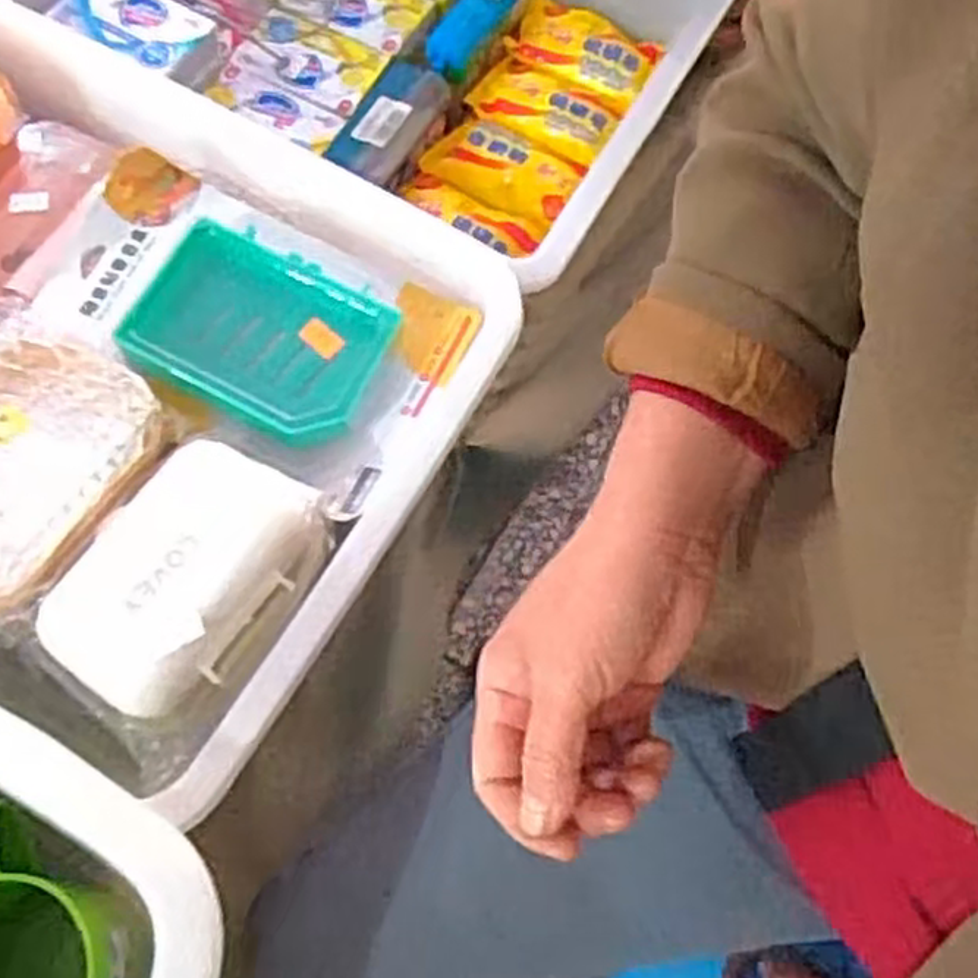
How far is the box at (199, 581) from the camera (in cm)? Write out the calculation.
Edges: (275, 468), (78, 689)
True size ≈ 13.7 cm
Size in pixels = √((275 − 78)² + (689 − 468)²) = 296 px
Focal length ≈ 1050 px
Depth = focal length × true size / size in pixels = 1050 × 13.7 / 296 = 48.6 cm
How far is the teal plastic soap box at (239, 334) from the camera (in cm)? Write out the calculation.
Edges: (148, 279), (369, 390)
True size ≈ 12.8 cm
Size in pixels = √((369 − 148)² + (390 − 279)²) = 247 px
Depth = focal length × true size / size in pixels = 1050 × 12.8 / 247 = 54.4 cm
